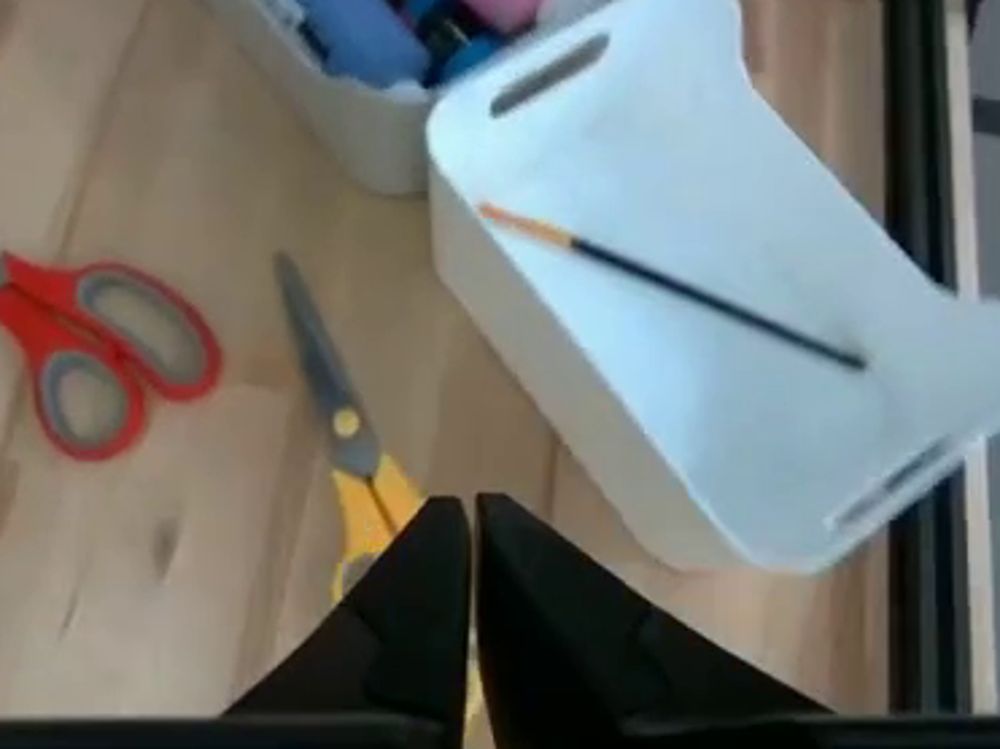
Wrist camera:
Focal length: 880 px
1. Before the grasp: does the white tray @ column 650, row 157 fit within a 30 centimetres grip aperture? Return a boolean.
true
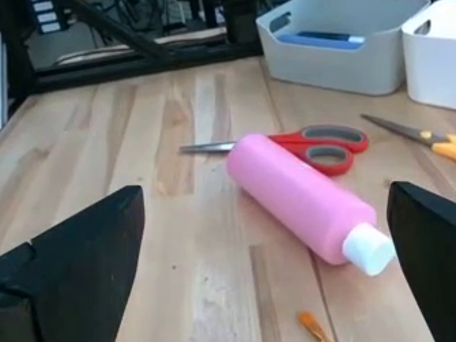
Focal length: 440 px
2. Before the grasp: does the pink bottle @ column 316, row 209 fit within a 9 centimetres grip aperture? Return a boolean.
true
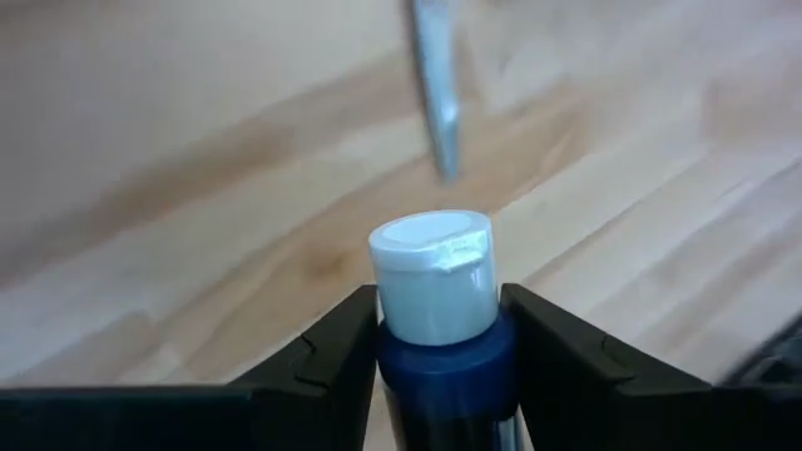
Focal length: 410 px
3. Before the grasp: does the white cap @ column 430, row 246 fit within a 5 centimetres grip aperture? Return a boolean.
true
